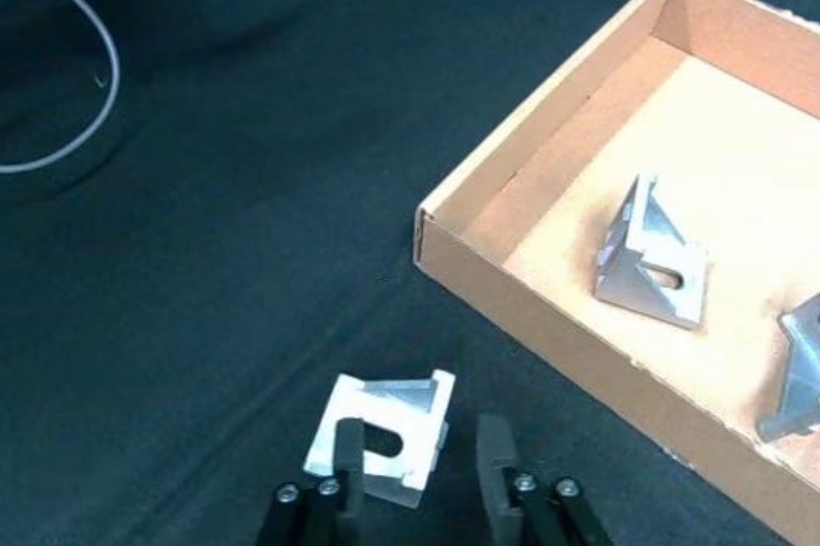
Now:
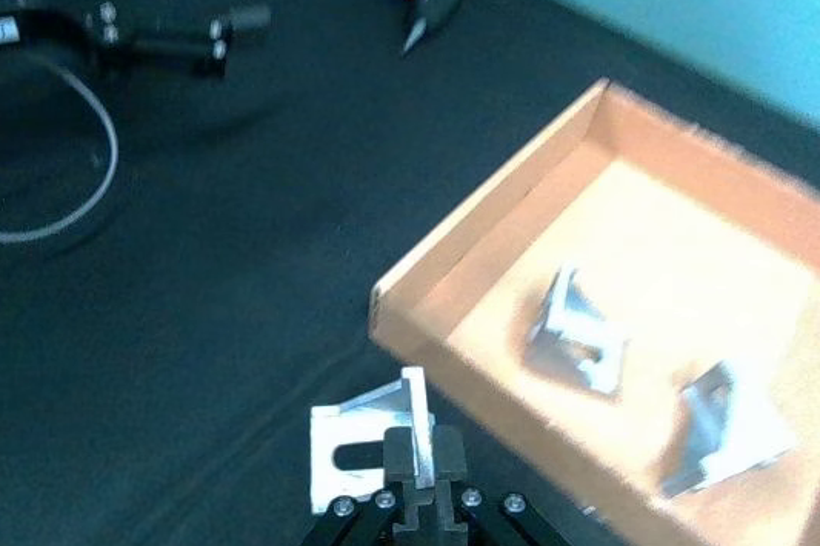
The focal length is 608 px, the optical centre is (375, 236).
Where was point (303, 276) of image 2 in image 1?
[336, 200]
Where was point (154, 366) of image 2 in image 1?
[174, 306]
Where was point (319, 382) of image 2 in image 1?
[358, 318]
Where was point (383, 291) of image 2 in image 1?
[428, 214]
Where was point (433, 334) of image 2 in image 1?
[486, 261]
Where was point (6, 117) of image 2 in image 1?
[0, 39]
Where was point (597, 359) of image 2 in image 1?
[679, 284]
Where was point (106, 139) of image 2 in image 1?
[106, 53]
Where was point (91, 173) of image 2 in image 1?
[94, 95]
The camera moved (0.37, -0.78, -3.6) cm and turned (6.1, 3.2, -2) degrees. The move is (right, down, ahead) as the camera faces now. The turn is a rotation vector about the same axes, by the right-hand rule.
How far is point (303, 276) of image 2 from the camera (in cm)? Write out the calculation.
In image 1: (336, 200)
Lens distortion: small
Corrected for the turn = (336, 200) rotated by (-6.1, -3.2, 2) degrees = (302, 263)
Shift in y = 263 - 276 = -13 px
Pixels from centre = 263 - 236 = 27 px
Depth = (focal length * move down - pixels from centre * move ahead) / shift = (608 * (-0.78) - 27 * (-3.6)) / (-13) = (-474.24 - (-97.2)) / (-13) = -377.04 / (-13) = 29.0 cm
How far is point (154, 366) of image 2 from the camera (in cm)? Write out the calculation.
In image 1: (174, 306)
Lens distortion: small
Corrected for the turn = (174, 306) rotated by (-6.1, -3.2, 2) degrees = (128, 367)
Shift in x = 128 - 154 = -26 px
Pixels from centre = 128 - 375 = -247 px
Depth = (focal length * move right - pixels from centre * move ahead) / shift = (608 * 0.37 - (-247) * (-3.6)) / (-26) = (224.96 - 889.2) / (-26) = -664.24 / (-26) = 25.5 cm
